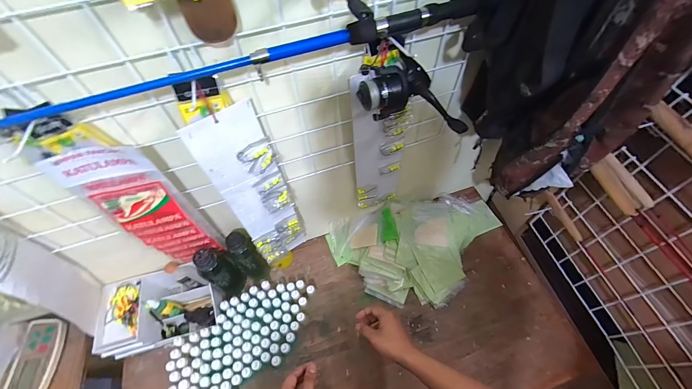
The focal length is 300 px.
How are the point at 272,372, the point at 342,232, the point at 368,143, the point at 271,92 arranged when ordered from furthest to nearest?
the point at 342,232 > the point at 272,372 > the point at 368,143 > the point at 271,92

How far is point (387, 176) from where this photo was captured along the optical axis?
66.8cm

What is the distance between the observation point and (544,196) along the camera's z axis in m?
0.748

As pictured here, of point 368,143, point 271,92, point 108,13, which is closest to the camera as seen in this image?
point 108,13

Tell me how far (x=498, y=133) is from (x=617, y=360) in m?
0.585

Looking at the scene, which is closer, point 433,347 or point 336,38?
point 336,38

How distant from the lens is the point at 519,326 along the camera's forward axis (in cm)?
69.1

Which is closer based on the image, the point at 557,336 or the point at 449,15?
the point at 449,15

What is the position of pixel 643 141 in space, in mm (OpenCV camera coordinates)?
(496, -88, 502)

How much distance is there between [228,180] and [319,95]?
7.48 inches

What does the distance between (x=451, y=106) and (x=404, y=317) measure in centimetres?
48.4

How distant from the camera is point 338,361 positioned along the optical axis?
678mm

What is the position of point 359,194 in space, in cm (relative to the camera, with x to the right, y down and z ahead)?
(3.3, 0.0, 70.5)

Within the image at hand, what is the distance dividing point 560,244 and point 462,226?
0.226 m

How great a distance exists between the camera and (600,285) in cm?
64.8

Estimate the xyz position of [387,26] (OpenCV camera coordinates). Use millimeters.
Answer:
(49, -196, 353)

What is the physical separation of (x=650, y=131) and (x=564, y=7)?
366 mm

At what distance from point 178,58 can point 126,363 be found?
69.3 cm

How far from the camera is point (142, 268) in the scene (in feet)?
2.464

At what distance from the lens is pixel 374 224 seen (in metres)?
0.796

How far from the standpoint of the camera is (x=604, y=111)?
1.411ft

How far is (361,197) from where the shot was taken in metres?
0.712

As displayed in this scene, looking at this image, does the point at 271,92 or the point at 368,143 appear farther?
the point at 368,143
